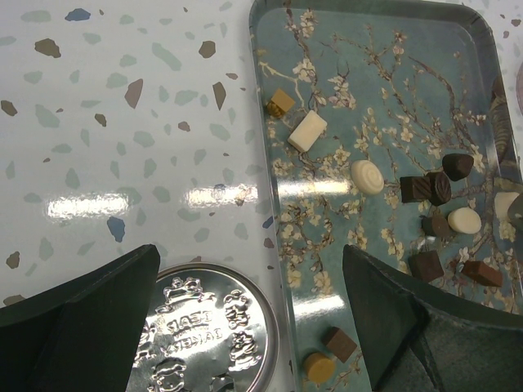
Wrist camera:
Input: If the camera had to face the tray located at column 400, row 75 squarely, which way would it rotate, left or right?
Output: right
Input: If pixel rows were numbered from the bottom of the photo upward, which of the brown chocolate located at column 341, row 346 or the cream block located at column 309, row 130 would sit on a lower-numbered row?
Output: the brown chocolate
Input: If a crop mistakenly cut the brown chocolate located at column 341, row 346 out of the photo, which half was removed, left or right?
Output: right
